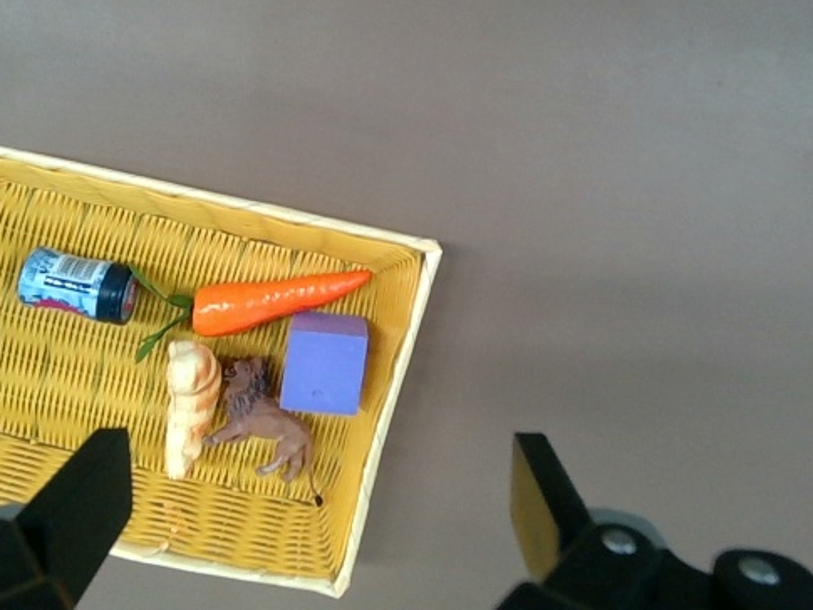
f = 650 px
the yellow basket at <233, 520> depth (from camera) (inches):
21.1
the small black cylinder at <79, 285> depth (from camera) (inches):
19.3
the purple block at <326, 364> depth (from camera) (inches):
19.2
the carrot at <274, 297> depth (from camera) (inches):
20.2
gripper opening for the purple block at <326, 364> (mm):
60
